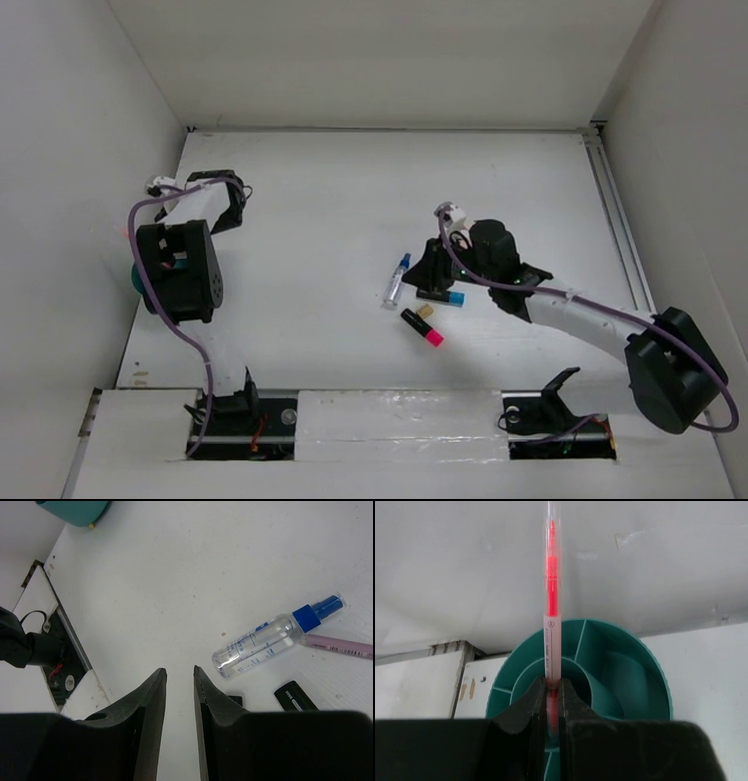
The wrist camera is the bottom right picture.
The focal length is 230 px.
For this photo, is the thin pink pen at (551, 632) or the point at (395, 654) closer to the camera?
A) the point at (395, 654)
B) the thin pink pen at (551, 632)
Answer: B
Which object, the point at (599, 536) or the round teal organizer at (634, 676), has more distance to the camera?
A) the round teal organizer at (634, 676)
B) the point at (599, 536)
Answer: A
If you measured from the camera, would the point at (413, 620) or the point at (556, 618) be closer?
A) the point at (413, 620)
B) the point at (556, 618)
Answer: B
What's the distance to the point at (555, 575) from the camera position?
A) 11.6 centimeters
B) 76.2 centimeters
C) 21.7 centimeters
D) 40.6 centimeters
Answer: A
